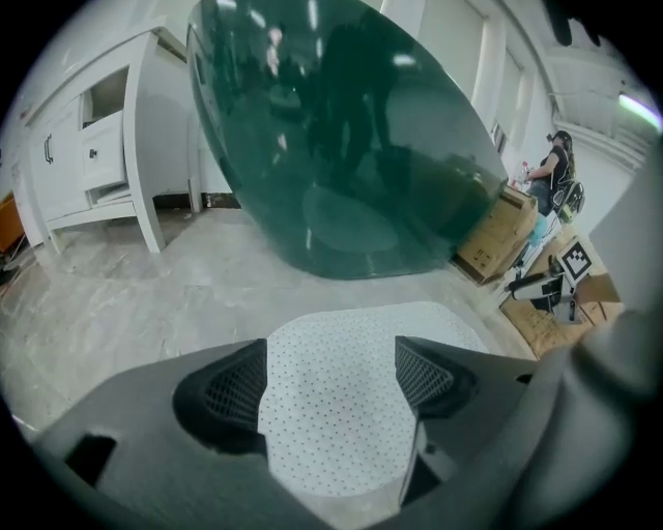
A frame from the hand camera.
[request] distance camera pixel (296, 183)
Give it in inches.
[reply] In camera coordinates, pixel (296, 183) has a depth of 10.4 inches.
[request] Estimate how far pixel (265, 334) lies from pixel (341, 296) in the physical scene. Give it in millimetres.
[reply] In the real scene, pixel (341, 296) and pixel (265, 334) are separated by 231 millimetres, point to point.
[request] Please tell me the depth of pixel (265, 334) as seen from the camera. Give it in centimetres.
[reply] Along the camera's viewing axis, pixel (265, 334) is 31.1 centimetres out.
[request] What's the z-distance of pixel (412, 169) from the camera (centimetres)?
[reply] Looking through the camera, pixel (412, 169) is about 26.8 centimetres away.
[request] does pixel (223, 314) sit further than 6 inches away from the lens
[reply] yes
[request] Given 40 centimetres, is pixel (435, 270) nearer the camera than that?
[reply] no
